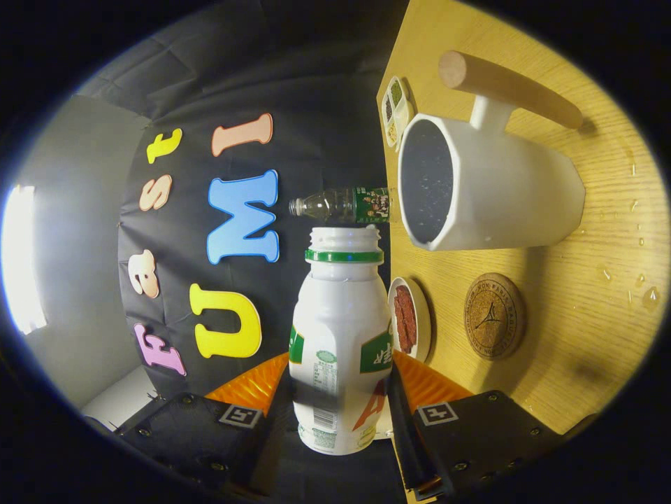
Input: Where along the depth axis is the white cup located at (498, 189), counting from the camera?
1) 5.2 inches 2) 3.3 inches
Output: 2
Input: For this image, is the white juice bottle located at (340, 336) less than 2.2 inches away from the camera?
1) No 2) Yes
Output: 1
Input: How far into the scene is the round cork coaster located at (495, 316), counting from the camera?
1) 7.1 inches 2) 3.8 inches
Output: 1
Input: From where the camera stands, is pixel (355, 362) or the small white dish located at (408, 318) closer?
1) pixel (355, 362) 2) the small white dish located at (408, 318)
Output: 1
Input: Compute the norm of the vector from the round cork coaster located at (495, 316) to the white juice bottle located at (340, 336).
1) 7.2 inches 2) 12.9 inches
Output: 1
